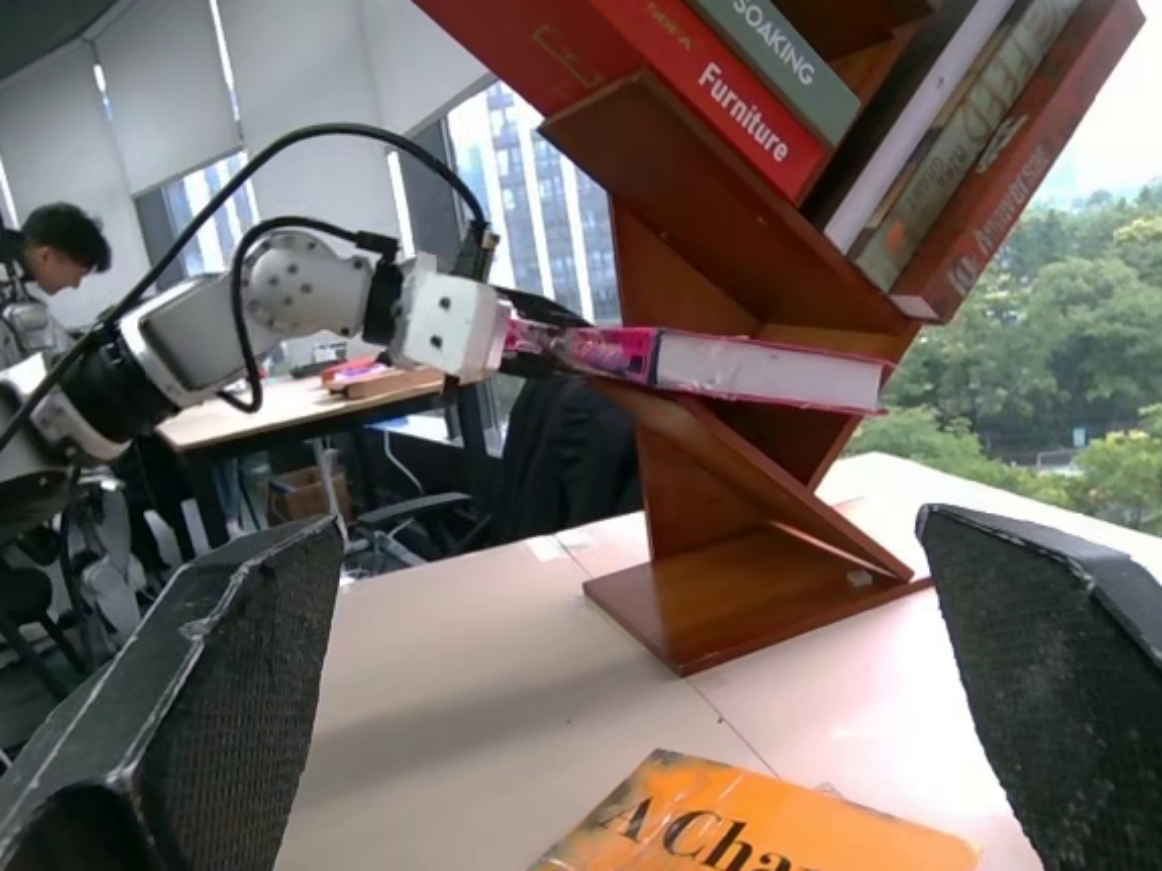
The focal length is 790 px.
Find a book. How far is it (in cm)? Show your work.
Location: (977, 221)
Edges: (994, 136), (1048, 172)
Apparent span = √((1048 − 994)² + (172 − 136)²) = 65 px
Physical span ≈ 3.7 cm
Distance from the camera = focal length × physical span / apparent span = 790 × 3.7 / 65 = 45.0 cm
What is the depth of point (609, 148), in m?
0.472
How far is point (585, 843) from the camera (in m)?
0.317
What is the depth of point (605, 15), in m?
0.359
